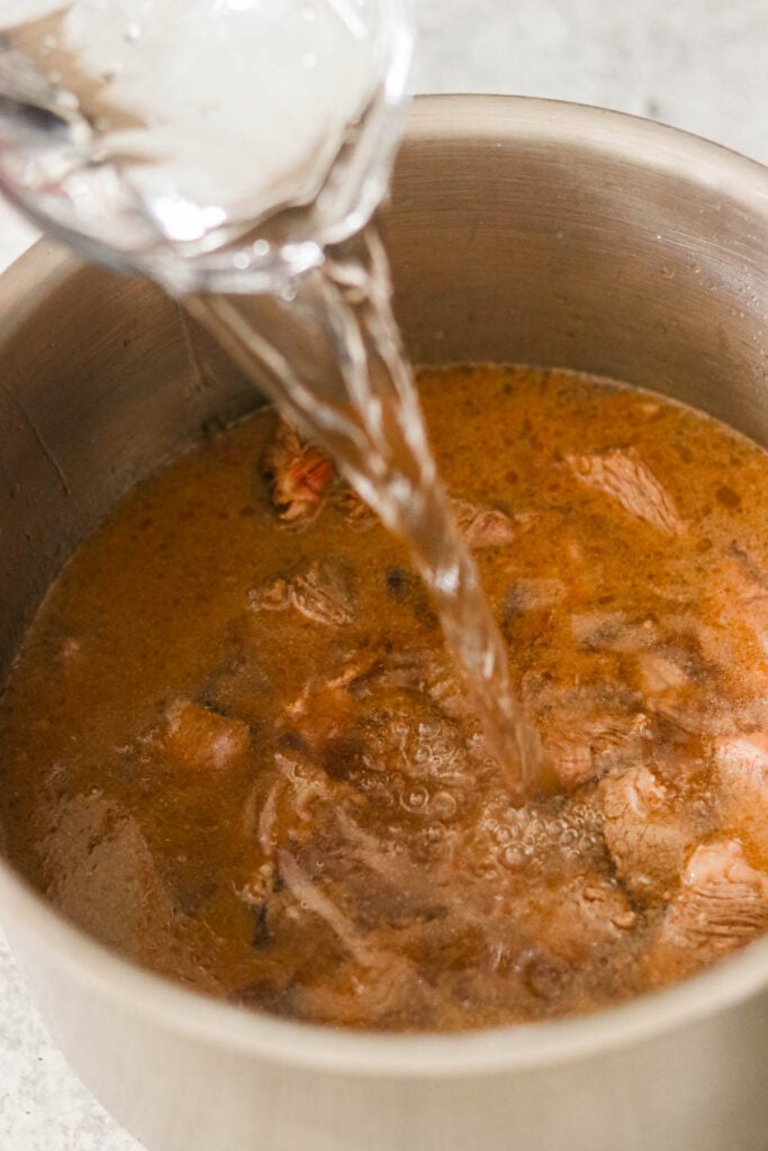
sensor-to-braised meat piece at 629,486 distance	65.1 cm
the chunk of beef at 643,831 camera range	57.3 cm
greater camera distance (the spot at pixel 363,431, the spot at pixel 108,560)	The spot at pixel 108,560
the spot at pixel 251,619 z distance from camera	63.2 cm
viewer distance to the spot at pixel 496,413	67.6 cm
